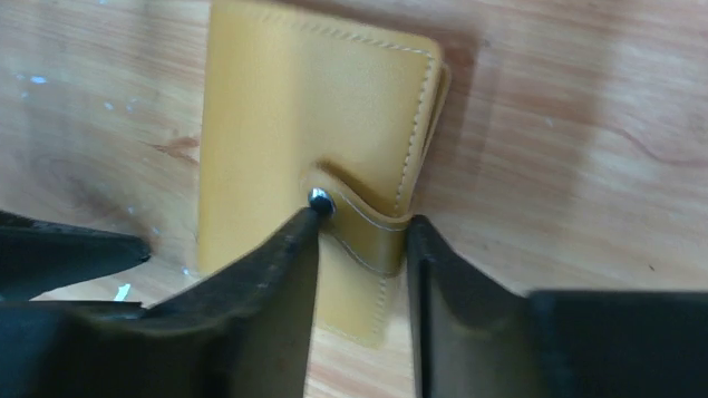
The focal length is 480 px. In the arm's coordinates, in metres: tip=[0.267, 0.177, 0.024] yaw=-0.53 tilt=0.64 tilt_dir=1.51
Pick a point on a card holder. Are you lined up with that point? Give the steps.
Card holder: pixel (329, 86)
Spot straight below the gripper: (363, 220)
Offset right in the image ≈ -0.007 m
Offset up in the image ≈ 0.042 m
Image right, in the arm's axes = (cos(yaw), sin(yaw)) = (cos(-0.53), sin(-0.53)) = (0.863, -0.506)
Image up, in the arm's axes = (-sin(yaw), cos(yaw)) = (0.506, 0.863)
Move = offset right * image right + offset up * image up = -0.007 * (0.863, -0.506) + 0.042 * (0.506, 0.863) = (0.015, 0.040) m
Goal = tip + move = (0.267, 0.177) + (0.015, 0.040) = (0.282, 0.217) m
Length of the move = sqrt(0.015^2 + 0.040^2) = 0.043 m
Lined up (within 0.02 m)? 0.043 >= 0.02, so no
